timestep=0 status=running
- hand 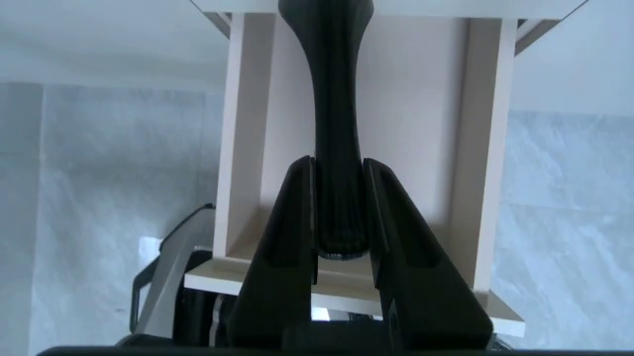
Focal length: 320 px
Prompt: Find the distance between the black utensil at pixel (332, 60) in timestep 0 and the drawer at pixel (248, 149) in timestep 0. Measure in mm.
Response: Approximately 349 millimetres.

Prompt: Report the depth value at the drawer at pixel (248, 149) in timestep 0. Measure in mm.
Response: Approximately 488 millimetres.

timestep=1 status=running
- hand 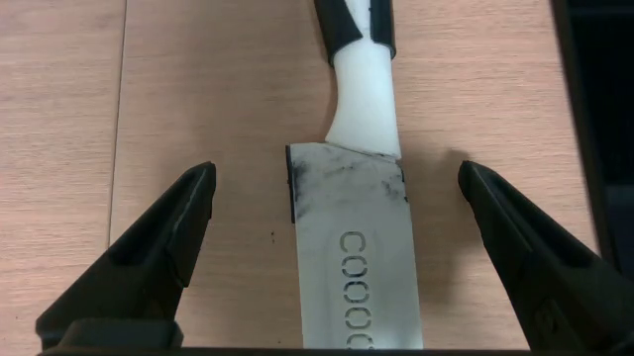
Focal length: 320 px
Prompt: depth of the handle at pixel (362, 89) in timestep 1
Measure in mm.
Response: Approximately 134 millimetres.

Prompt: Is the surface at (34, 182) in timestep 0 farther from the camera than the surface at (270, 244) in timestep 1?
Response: Yes.

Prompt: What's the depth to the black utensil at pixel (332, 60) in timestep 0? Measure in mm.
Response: Approximately 158 millimetres.

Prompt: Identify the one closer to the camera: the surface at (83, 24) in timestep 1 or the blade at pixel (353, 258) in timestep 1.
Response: The blade at pixel (353, 258) in timestep 1.

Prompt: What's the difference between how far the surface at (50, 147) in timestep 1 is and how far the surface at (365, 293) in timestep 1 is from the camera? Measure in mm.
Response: Approximately 32 millimetres.

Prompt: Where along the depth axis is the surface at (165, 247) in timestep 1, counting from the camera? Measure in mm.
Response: Approximately 84 millimetres.

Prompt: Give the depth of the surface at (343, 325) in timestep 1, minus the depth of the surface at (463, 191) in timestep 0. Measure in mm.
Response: -342 millimetres.

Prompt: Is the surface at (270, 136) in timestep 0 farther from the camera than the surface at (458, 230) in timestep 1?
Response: Yes.

